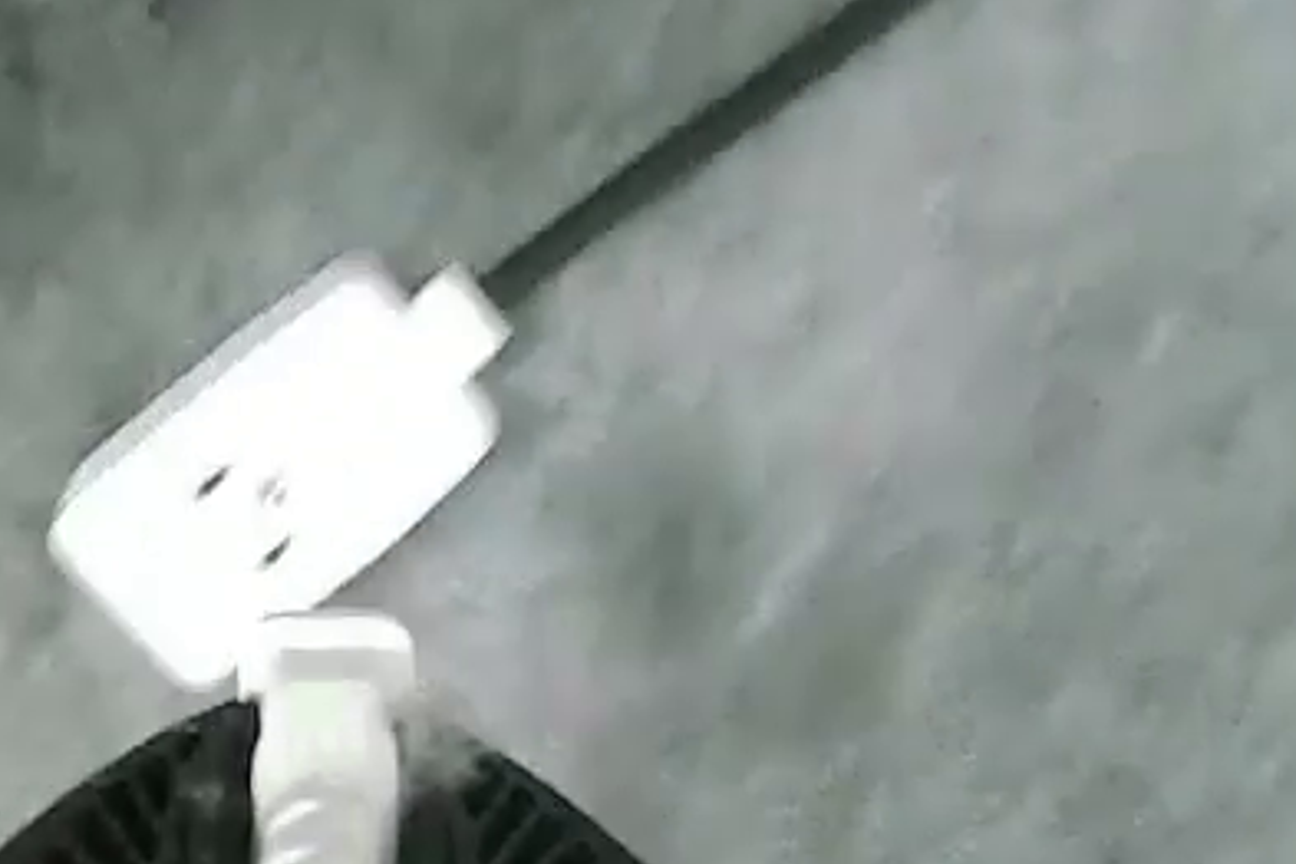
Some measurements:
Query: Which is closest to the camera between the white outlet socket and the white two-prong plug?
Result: the white two-prong plug
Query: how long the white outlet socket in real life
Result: 67 millimeters
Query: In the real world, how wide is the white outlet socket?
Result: 35 millimeters
